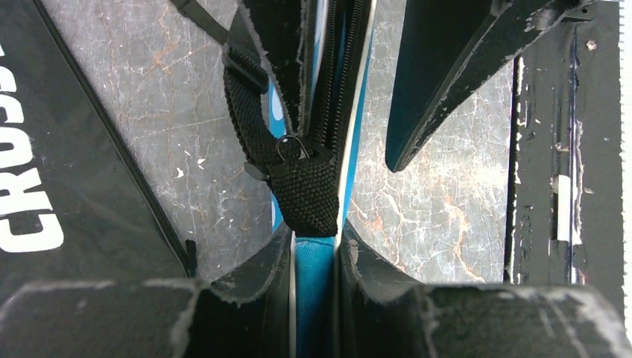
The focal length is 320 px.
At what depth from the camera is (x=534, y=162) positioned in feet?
1.14

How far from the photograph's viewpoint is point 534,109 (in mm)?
357

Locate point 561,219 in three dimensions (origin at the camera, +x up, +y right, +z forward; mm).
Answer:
(-42, 254, 337)

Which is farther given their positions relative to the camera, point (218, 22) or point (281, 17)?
point (218, 22)

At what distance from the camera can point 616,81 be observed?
360 mm

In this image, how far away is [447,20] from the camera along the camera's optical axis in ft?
0.29

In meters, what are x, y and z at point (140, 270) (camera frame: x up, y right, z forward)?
(-0.086, -0.171, 0.303)

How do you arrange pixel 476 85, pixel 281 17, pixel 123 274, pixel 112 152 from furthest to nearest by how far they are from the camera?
pixel 112 152
pixel 123 274
pixel 476 85
pixel 281 17

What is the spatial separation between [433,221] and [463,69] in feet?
0.89

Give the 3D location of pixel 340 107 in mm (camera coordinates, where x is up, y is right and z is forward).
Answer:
(25, 7, 109)

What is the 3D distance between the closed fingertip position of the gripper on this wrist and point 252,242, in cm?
20.0

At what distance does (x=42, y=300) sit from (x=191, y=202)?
1.057 ft

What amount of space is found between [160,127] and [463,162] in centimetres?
33.1

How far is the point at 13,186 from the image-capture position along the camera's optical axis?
0.30 metres

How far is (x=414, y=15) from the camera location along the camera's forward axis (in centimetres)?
11.2

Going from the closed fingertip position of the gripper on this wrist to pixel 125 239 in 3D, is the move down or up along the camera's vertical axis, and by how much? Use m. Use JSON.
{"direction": "down", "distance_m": 0.039}

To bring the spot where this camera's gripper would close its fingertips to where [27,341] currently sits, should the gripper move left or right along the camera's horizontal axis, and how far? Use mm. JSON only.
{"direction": "left", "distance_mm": 26}

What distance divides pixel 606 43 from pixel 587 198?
183mm

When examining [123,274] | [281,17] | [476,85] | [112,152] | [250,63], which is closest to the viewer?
[281,17]

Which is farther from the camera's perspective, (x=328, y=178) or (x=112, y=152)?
(x=112, y=152)

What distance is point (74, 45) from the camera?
1.191 feet

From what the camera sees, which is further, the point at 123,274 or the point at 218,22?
the point at 218,22

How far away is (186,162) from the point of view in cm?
34.3

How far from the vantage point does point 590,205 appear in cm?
33.8

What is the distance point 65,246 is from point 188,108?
176mm

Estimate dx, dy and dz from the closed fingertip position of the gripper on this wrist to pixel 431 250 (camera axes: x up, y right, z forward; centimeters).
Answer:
(-5.4, 11.6, 18.3)

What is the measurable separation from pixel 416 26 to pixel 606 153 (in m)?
0.37
